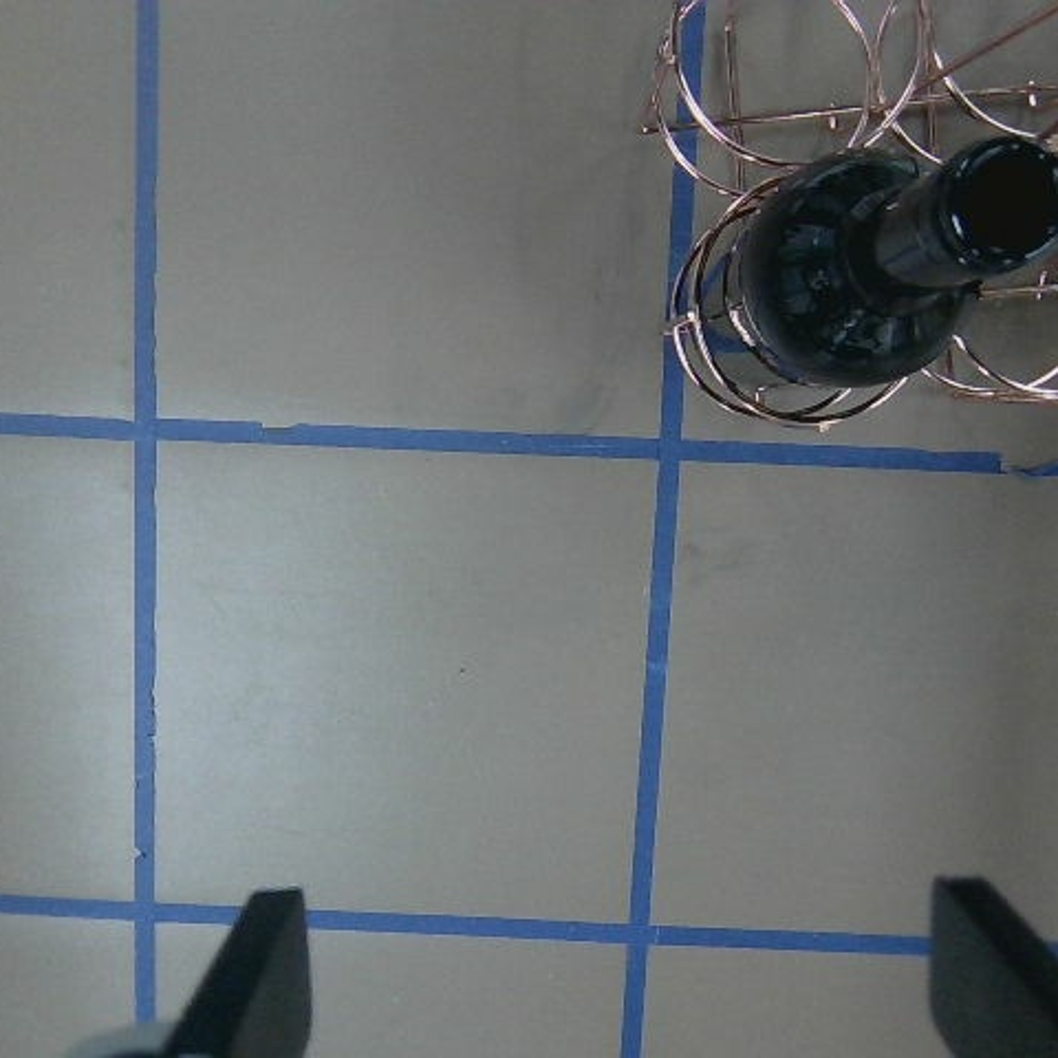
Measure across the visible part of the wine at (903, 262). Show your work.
True span ≈ 6.3 cm
Opposite edges: (894, 156), (913, 371)
Span in the image = sqrt((913 - 894)^2 + (371 - 156)^2) = 216 px
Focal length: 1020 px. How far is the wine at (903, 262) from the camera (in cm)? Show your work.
Depth = focal length * true span / span in the image = 1020 * 6.3 / 216 = 29.8 cm
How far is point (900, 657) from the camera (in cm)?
48.5
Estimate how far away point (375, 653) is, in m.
0.488
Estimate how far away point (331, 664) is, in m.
0.489
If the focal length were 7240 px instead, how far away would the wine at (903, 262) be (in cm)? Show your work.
Depth = focal length * true span / span in the image = 7240 * 6.3 / 216 = 211.2 cm
